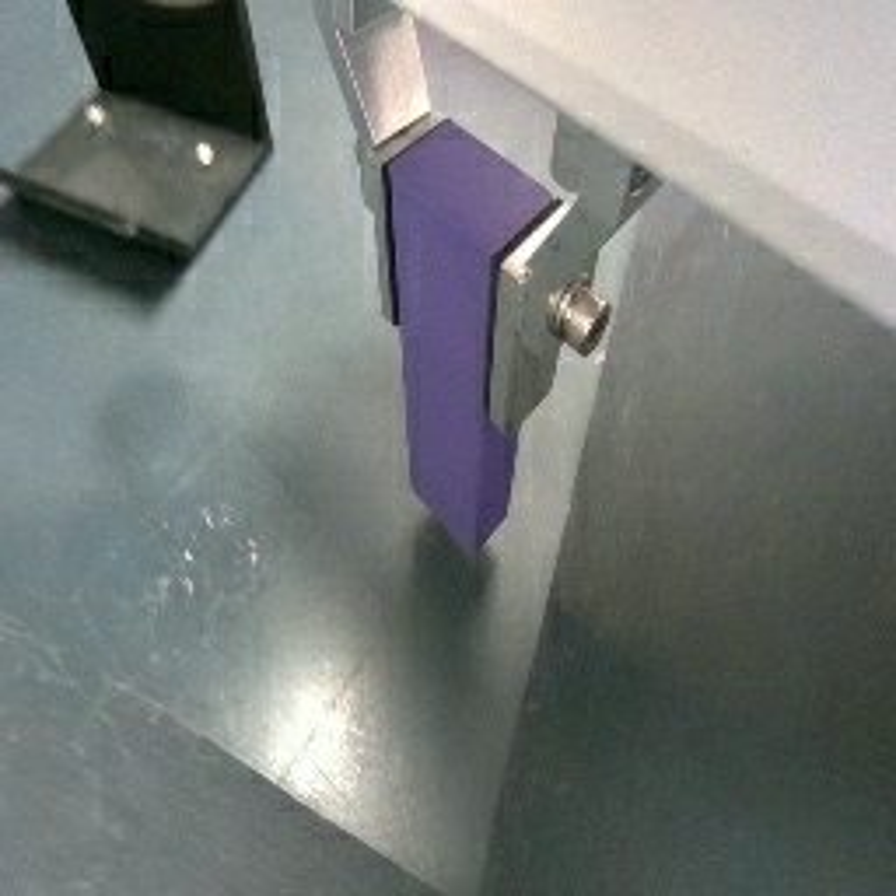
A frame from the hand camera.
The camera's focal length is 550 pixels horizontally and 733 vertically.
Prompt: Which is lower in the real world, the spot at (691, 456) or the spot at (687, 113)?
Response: The spot at (691, 456).

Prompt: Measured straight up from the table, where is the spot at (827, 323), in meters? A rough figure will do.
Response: 0.07 meters.

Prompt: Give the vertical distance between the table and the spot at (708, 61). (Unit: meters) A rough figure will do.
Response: 0.16 meters.

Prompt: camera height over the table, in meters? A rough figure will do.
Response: 0.19 meters.

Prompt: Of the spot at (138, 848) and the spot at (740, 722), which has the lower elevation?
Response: The spot at (138, 848).

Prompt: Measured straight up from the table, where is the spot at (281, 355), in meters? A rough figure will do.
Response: 0.00 meters.

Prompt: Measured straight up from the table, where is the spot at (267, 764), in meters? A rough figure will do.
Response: 0.00 meters.

